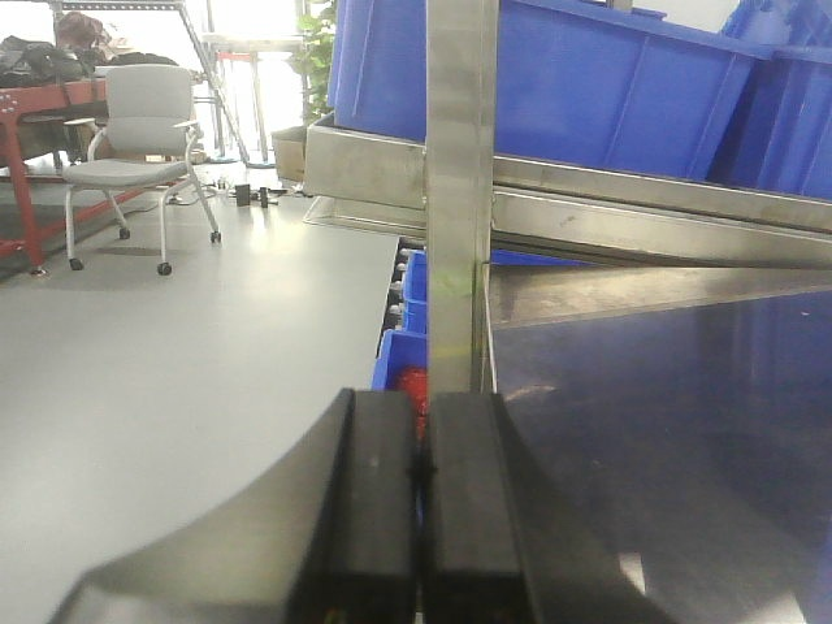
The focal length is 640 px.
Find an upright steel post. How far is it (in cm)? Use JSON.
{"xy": [459, 195], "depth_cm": 60.4}
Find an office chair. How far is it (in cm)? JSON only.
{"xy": [143, 130], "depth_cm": 280.9}
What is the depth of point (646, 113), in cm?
71.0
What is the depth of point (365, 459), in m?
0.097
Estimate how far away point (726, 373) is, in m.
0.432
